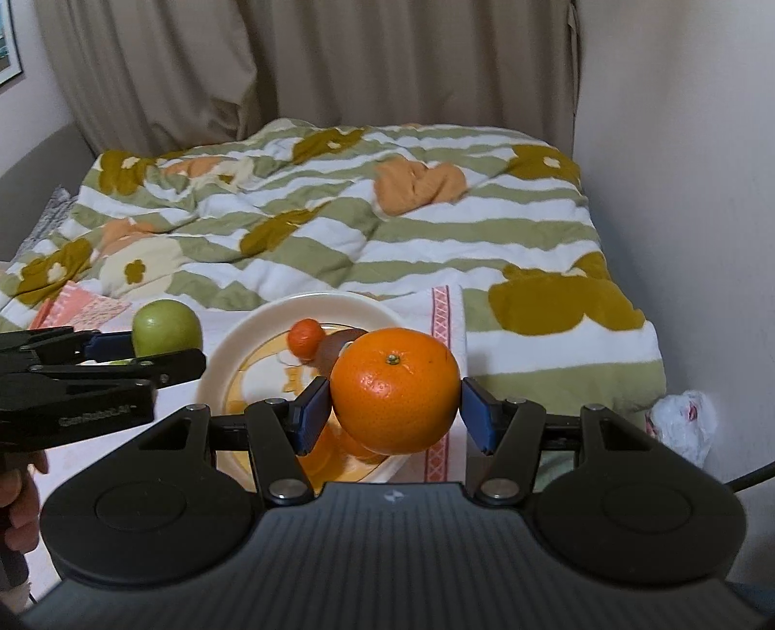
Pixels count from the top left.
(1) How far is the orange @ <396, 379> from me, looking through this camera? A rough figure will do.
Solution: ~5 in
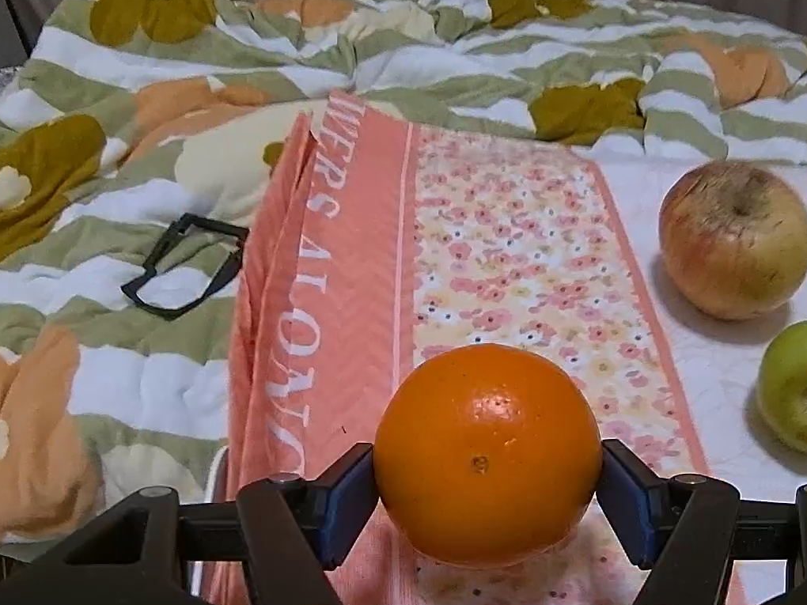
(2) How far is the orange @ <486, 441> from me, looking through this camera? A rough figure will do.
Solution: ~5 in
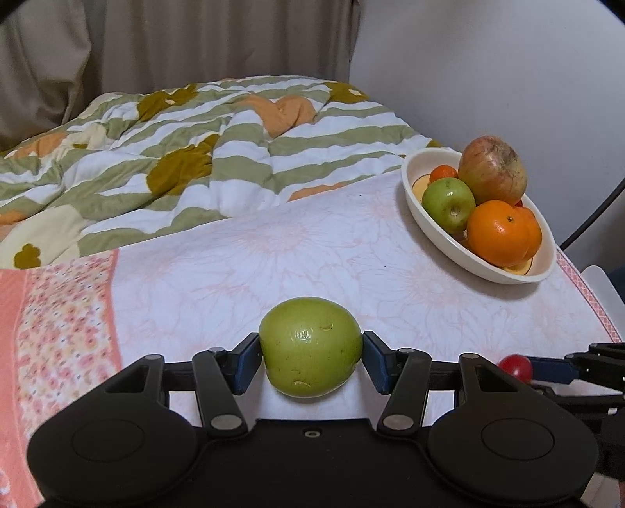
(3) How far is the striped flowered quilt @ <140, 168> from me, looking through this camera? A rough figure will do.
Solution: ~21 in
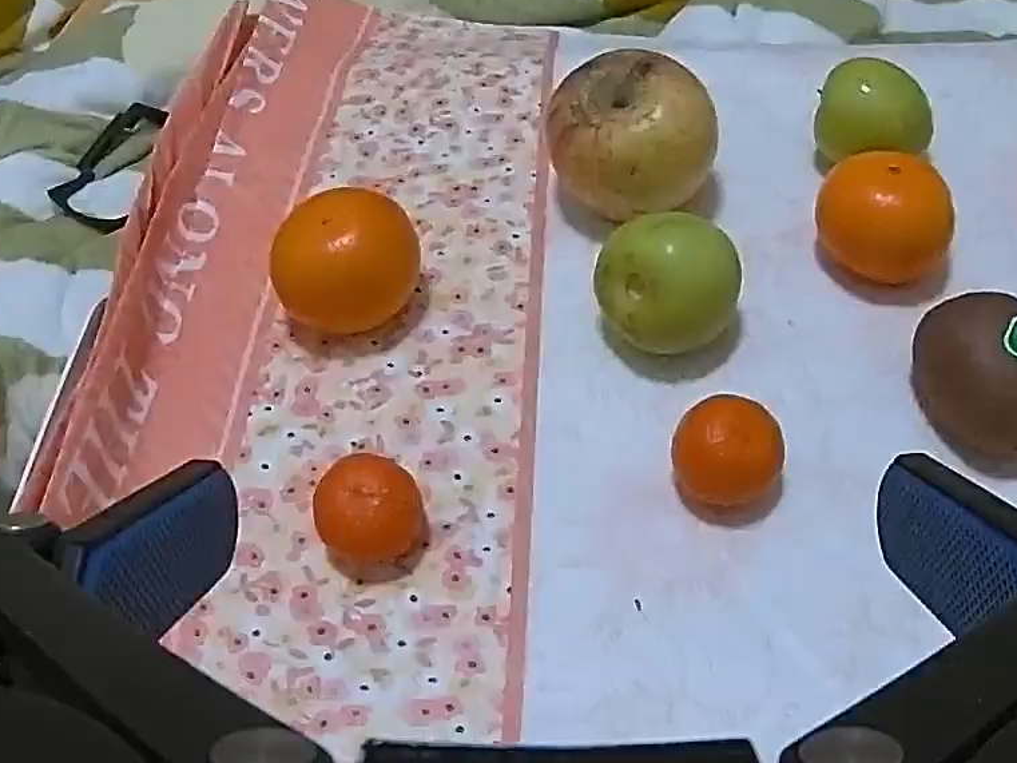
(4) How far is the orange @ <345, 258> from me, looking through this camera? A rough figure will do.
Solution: ~14 in
